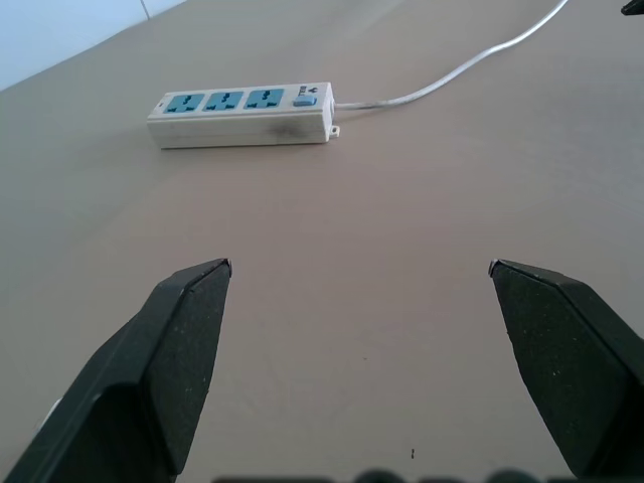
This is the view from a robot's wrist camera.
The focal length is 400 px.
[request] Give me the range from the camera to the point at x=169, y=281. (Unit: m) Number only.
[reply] 0.079
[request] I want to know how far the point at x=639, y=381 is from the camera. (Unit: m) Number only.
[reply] 0.058
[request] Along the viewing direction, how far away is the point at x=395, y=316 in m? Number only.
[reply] 0.246
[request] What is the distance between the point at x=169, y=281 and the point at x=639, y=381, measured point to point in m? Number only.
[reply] 0.082
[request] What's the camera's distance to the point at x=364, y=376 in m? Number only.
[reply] 0.223
